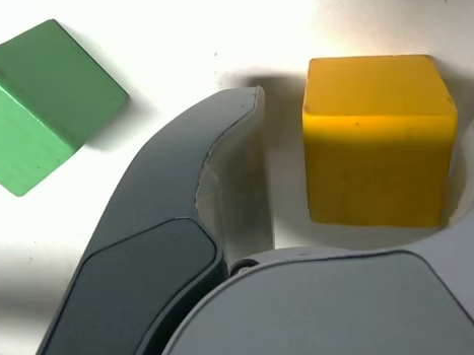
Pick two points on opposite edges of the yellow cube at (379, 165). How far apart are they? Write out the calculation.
True size ≈ 5.4 cm
Opposite edges: (379, 56), (379, 225)
Size in pixels = 225 - 56 = 169 px
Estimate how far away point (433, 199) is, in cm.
10.9
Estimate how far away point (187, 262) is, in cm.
6.7
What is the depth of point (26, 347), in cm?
30.4
